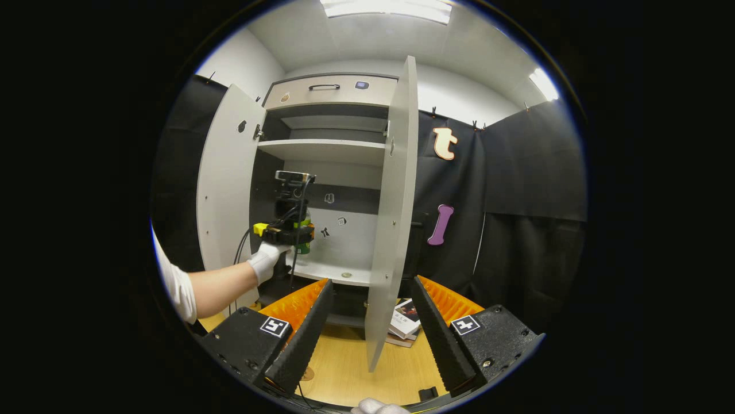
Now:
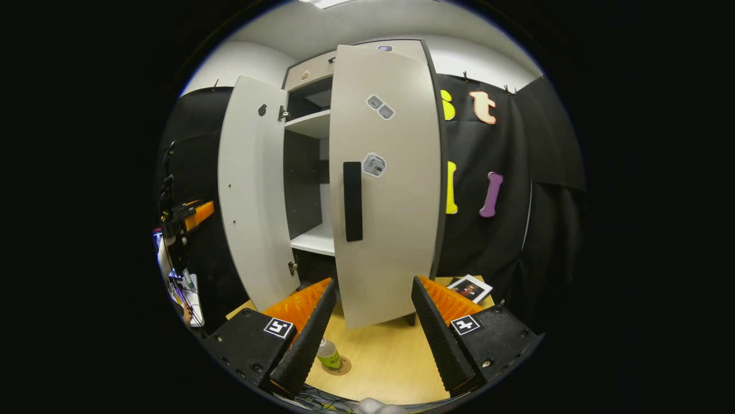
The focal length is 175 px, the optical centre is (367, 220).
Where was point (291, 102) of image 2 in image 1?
[267, 122]
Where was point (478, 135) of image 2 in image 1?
[433, 170]
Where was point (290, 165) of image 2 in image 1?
[258, 184]
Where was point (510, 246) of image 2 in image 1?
[459, 269]
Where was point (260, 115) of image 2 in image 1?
[239, 131]
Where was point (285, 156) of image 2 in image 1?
[254, 174]
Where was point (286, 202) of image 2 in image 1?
[250, 220]
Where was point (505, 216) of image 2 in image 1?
[455, 244]
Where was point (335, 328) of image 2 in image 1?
hidden
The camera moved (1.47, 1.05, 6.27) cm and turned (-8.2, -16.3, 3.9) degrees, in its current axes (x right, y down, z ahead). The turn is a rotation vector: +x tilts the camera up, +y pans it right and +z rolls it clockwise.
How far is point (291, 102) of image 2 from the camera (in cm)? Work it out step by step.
In image 1: (267, 122)
Lens distortion: too large to triangulate
Depth by eye ≈ 43.7 cm
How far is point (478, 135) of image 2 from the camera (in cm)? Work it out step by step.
In image 1: (433, 170)
Lens distortion: too large to triangulate
Depth by eye ≈ 72.7 cm
